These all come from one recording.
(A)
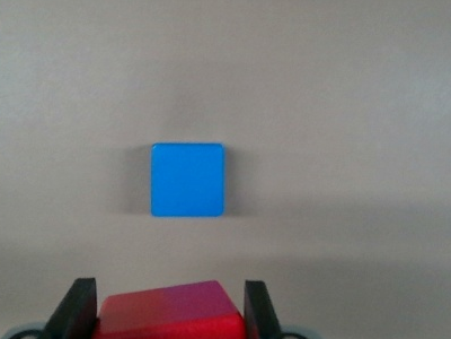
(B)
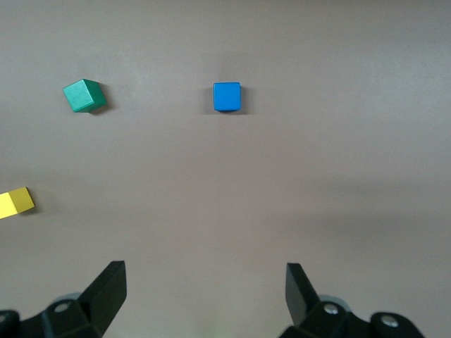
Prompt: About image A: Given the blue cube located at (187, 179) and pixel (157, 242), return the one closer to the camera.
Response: The blue cube located at (187, 179).

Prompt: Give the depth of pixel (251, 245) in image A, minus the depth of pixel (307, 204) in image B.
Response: -9.2 inches.

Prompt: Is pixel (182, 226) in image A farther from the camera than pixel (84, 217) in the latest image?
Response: Nope.

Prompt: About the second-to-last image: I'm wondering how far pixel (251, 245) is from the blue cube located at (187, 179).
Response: Roughly 3.7 inches.

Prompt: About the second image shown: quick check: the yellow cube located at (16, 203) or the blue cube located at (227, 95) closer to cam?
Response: The blue cube.

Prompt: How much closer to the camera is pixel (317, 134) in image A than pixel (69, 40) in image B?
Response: 7.9 inches.

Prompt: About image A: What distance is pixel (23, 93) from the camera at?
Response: Roughly 12.9 inches.

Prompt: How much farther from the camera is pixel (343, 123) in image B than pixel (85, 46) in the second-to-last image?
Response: 8.6 inches.

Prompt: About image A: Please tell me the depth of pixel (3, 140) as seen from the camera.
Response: Roughly 13.0 inches.

